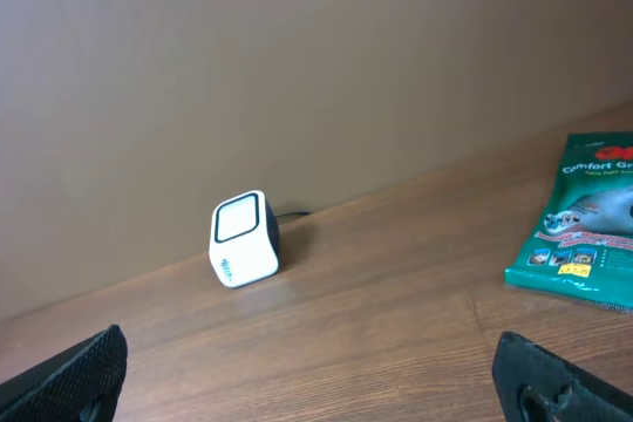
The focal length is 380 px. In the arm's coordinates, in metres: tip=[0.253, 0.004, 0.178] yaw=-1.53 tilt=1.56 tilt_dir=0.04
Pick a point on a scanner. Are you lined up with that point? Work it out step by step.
Scanner: at (243, 239)
Where the gripper would land if lowered vertically: below the picture
Error right in the picture ≈ -0.155 m
Error up in the picture ≈ 0.380 m
Picture right, in the arm's axes = (cos(yaw), sin(yaw)) = (cos(-1.53), sin(-1.53)) = (0.041, -0.999)
Picture up, in the arm's axes = (-sin(yaw), cos(yaw)) = (0.999, 0.041)
Move = error right * picture right + error up * picture up = -0.155 * (0.041, -0.999) + 0.380 * (0.999, 0.041) = (0.373, 0.170) m
Goal = tip + move = (0.253, 0.004) + (0.373, 0.170) = (0.626, 0.174) m
Length of the move = sqrt(0.373^2 + 0.170^2) = 0.410 m
Lined up (within 0.02 m)? 0.410 >= 0.02, so no
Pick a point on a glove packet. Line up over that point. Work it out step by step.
Glove packet: at (612, 223)
Where the gripper would land if lowered vertically: below the picture
Error right in the picture ≈ 0.220 m
Error up in the picture ≈ 0.231 m
Picture right, in the arm's axes = (cos(yaw), sin(yaw)) = (cos(-1.53), sin(-1.53)) = (0.041, -0.999)
Picture up, in the arm's axes = (-sin(yaw), cos(yaw)) = (0.999, 0.041)
Move = error right * picture right + error up * picture up = 0.220 * (0.041, -0.999) + 0.231 * (0.999, 0.041) = (0.240, -0.210) m
Goal = tip + move = (0.253, 0.004) + (0.240, -0.210) = (0.493, -0.206) m
Length of the move = sqrt(0.240^2 + (-0.210)^2) = 0.319 m
Lined up already (within 0.02 m)? 0.319 >= 0.02, so no
